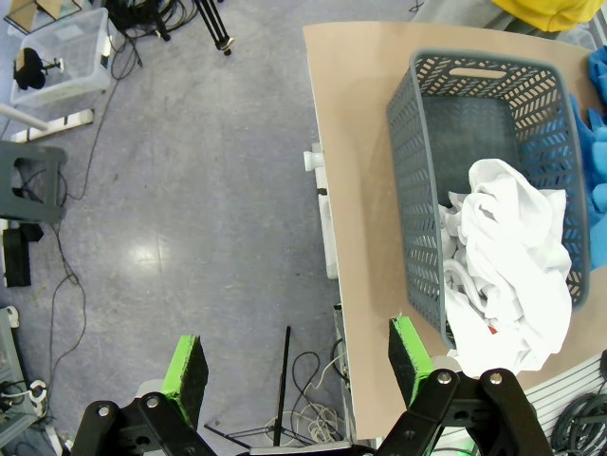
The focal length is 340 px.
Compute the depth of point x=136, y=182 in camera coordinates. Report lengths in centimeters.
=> Around 128.1 centimeters.
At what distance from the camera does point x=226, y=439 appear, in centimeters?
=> It's roughly 129.9 centimeters from the lens.
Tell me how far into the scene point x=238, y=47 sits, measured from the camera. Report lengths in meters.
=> About 1.277 meters from the camera.
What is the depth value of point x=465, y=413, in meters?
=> Depth: 0.088 meters.
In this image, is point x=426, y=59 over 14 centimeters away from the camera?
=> yes
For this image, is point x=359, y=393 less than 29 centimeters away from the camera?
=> no
